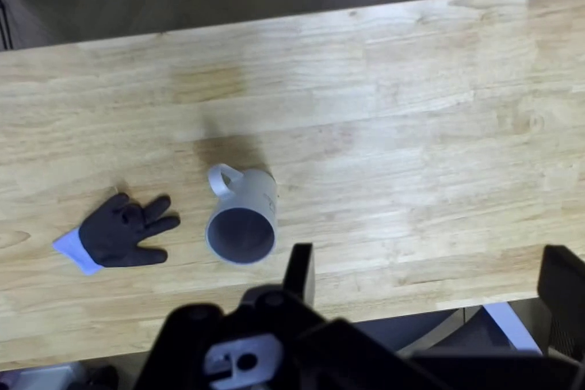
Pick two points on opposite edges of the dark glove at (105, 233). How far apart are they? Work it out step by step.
Actual size ≈ 19.0 cm
Endpoints: (54, 242), (179, 221)
Apparent size = √((179 - 54)² + (242 - 221)²) = 127 px
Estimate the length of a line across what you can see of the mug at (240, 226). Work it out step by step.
Actual size ≈ 12.8 cm
Endpoints: (239, 264), (243, 171)
Apparent size = √((243 - 239)² + (264 - 171)²) = 93 px
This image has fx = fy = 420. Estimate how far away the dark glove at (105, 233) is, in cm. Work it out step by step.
Distance from the camera = focal length × actual size / apparent size = 420 × 19.0 / 127 = 62.8 cm
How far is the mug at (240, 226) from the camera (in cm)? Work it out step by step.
Distance from the camera = focal length × actual size / apparent size = 420 × 12.8 / 93 = 57.8 cm
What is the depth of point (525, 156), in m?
0.628
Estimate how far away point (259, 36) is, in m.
0.518
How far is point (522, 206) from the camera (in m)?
0.673
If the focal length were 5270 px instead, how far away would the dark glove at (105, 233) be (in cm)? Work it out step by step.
Distance from the camera = focal length × actual size / apparent size = 5270 × 19.0 / 127 = 788.4 cm
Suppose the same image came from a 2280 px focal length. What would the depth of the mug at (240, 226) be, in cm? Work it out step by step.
Distance from the camera = focal length × actual size / apparent size = 2280 × 12.8 / 93 = 313.8 cm
